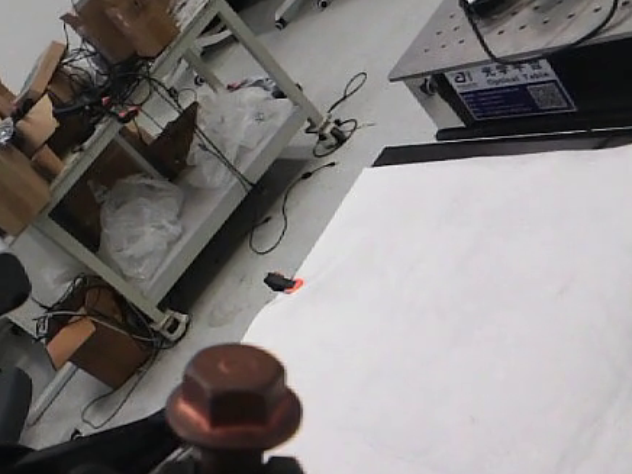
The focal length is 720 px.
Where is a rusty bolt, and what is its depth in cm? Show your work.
Position in the image: (232, 403)
Edge pixels: (173, 395), (298, 400)
Apparent size = sqrt((298 - 173)^2 + (400 - 395)^2) = 125 px
Real size ≈ 1.8 cm
Depth = focal length * real size / apparent size = 720 * 1.8 / 125 = 10.4 cm
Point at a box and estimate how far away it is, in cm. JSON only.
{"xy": [6, 193], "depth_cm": 218.5}
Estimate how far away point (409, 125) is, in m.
2.335
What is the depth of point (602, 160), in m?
0.554
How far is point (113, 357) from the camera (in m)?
2.595
